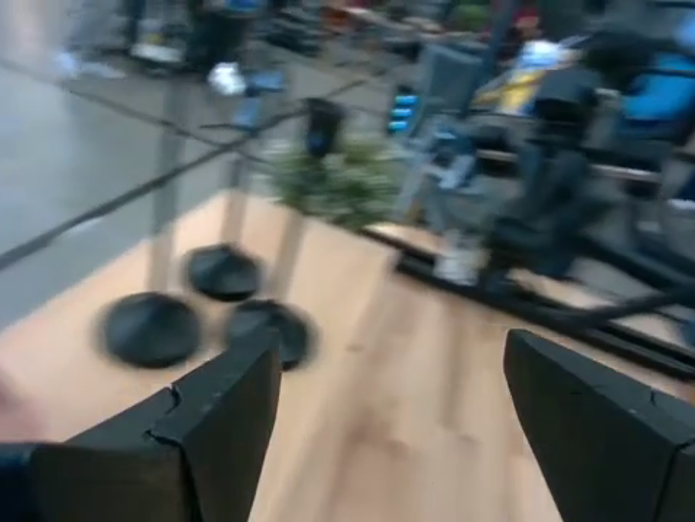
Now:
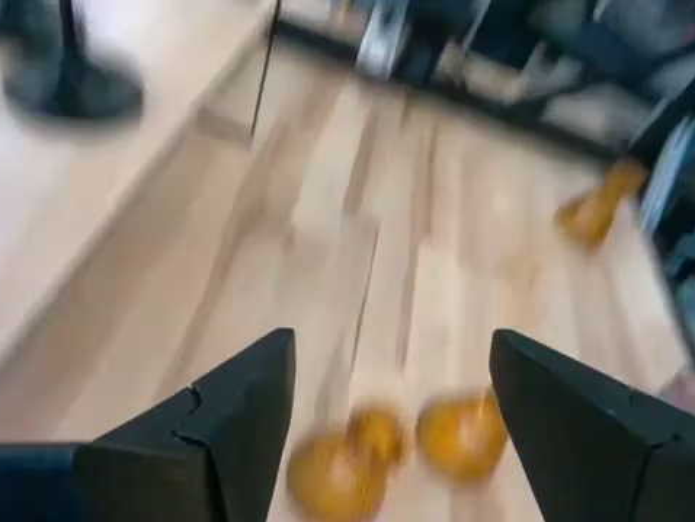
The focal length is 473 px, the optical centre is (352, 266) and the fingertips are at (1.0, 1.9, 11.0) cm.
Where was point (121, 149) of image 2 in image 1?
[301, 387]
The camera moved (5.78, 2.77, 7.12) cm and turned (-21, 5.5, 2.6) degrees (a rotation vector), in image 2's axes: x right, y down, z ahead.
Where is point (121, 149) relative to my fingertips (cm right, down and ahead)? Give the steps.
In image 1: (301, 387)
Lens distortion: small
Corrected for the turn = (301, 387) rotated by (21, -5.5, -2.6) degrees = (257, 214)
Parallax in x = 257 − 121 = 136 px
Pixels from centre = 257 − 352 = -95 px
Depth = (focal length × move right − pixels from centre × move ahead) / parallax = (473 × 5.78 − (-95) × 7.12) / 136 = (2733.94 − (-676.4)) / 136 = 3410.34 / 136 = 25.1 cm
Right of the camera ≈ -12.4 cm
Down from the camera ≈ -6.3 cm
Offset = (right, down, depth) − fingertips = (-12.4, -6.3, 25.1) − (1.0, 1.9, 11.0) = (-13.4, -8.2, 14.1) cm
If I closed now, would that point be between the fingertips? no
